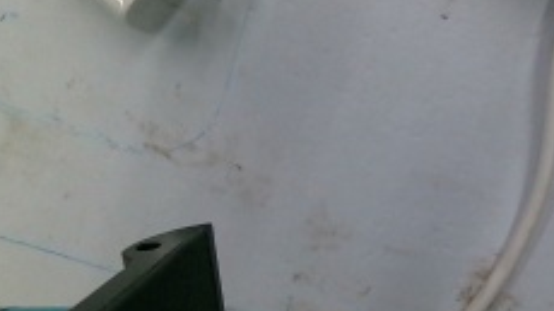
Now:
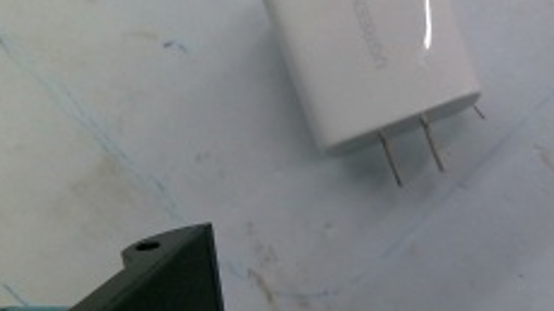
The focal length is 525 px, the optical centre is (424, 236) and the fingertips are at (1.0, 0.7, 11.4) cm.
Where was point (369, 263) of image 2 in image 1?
[220, 97]
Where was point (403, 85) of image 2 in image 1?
out of view
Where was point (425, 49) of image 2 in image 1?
out of view
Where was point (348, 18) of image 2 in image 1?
out of view
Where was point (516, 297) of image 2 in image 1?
[332, 67]
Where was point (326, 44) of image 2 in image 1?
out of view
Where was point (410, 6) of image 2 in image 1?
out of view
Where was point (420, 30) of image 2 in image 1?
out of view
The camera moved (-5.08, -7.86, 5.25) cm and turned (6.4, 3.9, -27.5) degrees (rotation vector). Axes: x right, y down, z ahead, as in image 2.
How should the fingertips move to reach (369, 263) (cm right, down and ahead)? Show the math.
Same point in image 1: (220, 97)
Lens distortion: small
Corrected for the turn = (220, 97) rotated by (-6.4, -3.9, 27.5) degrees = (260, 68)
Disparity in y = 68 - 263 = -195 px
Pixels from centre = 68 - 236 = -168 px
Depth = (focal length × move down - pixels from centre × move ahead) / disparity = (525 × (-7.86) - (-168) × 5.25) / (-195) = (-4126.5 - (-882)) / (-195) = -3244.5 / (-195) = 16.6 cm
Right of the camera = (x - centre x) × depth / focal length = (369 - 424) × 16.6 / 525 = -1.7 cm
Down from the camera = (y - centre y) × depth / focal length = (263 - 236) × 16.6 / 525 = 0.9 cm
Offset = (right, down, depth) - fingertips = (-1.7, 0.9, 16.6) - (1.0, 0.7, 11.4) = (-2.7, 0.2, 5.2) cm
Between the fingers? no
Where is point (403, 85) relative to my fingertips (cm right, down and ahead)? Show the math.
Same point in image 1: out of view, so can't triangulate
Estimated depth ≈ 13.6 cm
Right of the camera = (x - centre x) × depth / focal length = (403 - 424) × 13.6 / 525 = -0.5 cm
Down from the camera = (y - centre y) × depth / focal length = (85 - 236) × 13.6 / 525 = -3.9 cm
Offset = (right, down, depth) - fingertips = (-0.5, -3.9, 13.6) - (1.0, 0.7, 11.4) = (-1.5, -4.6, 2.2) cm
Between the fingers? no
